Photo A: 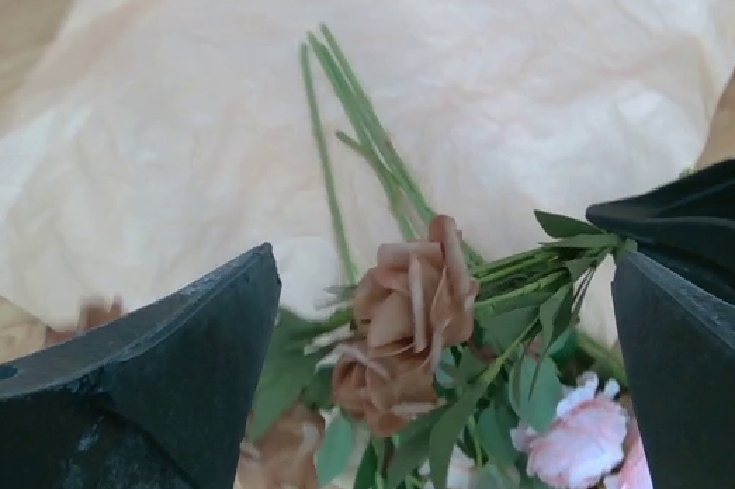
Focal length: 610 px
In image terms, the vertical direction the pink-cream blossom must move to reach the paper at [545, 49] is up.
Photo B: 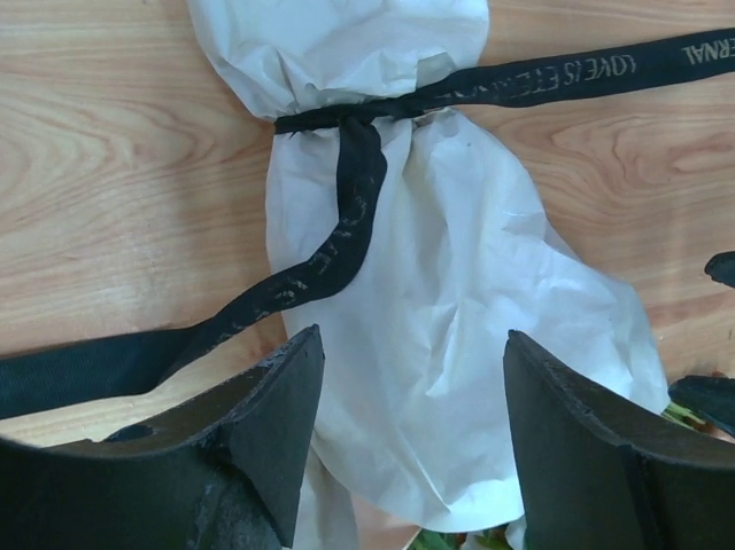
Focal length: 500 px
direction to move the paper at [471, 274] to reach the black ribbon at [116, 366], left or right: left
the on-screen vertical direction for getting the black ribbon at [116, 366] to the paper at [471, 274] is up
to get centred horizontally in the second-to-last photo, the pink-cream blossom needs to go left.
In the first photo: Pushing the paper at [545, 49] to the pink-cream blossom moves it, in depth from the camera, closer
